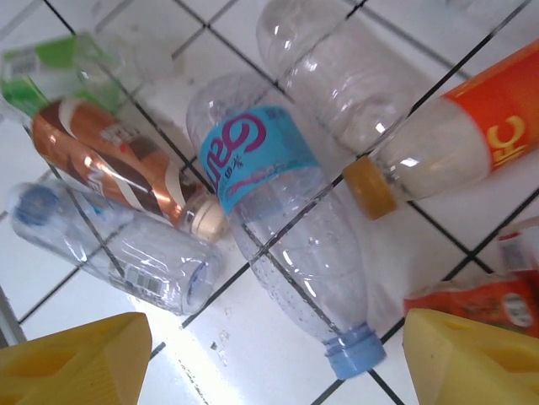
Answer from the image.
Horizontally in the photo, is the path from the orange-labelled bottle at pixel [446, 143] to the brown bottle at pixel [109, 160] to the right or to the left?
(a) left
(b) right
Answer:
a
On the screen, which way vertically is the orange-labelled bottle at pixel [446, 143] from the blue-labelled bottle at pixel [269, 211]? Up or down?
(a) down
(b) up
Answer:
b
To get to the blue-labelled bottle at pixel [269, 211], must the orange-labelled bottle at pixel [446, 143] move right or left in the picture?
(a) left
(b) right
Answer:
a
